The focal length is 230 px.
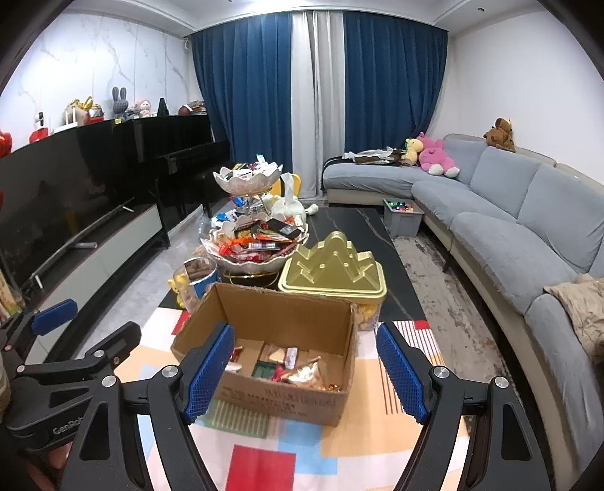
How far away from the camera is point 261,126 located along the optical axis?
7.302ft

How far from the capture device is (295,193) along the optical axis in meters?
1.323

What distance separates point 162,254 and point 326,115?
7.060 feet

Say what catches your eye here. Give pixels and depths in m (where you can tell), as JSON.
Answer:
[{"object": "grey sofa", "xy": [509, 227]}, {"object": "open cardboard box", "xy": [286, 393], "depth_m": 0.231}, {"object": "gold mountain-shaped lidded box", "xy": [334, 270], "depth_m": 0.418}]

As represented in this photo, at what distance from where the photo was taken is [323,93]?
2065mm

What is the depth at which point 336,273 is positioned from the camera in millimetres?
418

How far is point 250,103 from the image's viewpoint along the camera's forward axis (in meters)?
2.083

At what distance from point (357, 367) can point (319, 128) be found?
8.022 feet

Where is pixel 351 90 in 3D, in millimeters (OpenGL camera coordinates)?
(507, 1860, -2018)

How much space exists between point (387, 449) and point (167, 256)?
71.29 inches

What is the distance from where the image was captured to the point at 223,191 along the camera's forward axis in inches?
91.95

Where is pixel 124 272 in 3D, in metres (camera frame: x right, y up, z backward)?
(-1.178, -0.082, -1.176)

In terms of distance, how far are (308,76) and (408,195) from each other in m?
1.641

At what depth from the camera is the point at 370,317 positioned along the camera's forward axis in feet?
1.460

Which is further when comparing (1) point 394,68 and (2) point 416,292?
(1) point 394,68

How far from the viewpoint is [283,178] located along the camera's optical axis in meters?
0.846

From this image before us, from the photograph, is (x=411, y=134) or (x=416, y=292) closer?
(x=416, y=292)

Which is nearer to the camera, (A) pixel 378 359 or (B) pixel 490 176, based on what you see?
(A) pixel 378 359
